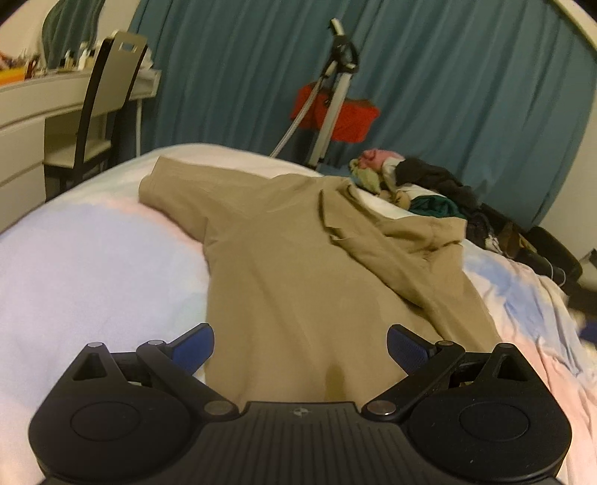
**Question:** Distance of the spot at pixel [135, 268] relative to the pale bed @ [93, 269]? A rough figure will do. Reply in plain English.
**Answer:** Measured point to point, the pale bed @ [93, 269] and the spot at pixel [135, 268] are 4 cm apart.

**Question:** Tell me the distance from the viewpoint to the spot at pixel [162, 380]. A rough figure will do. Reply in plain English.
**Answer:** Relative to the camera, the spot at pixel [162, 380] sits at a depth of 7 cm.

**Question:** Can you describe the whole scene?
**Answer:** A tan piece of clothing lies spread out on a bed with pale, pastel-coloured bedding, with two black gripper jaws in the foreground. Behind it are a heap of clothes, an upright pole with something red near it, and a long teal curtain. A white dressing table with a chair and a mirror stands on the left.

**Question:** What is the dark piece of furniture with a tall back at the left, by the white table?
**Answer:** A chair

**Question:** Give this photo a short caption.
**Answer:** Tan garment spread on a bed

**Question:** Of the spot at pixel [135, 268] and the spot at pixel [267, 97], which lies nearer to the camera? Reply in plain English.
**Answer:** Measured from the camera, the closer of the spot at pixel [135, 268] and the spot at pixel [267, 97] is the spot at pixel [135, 268].

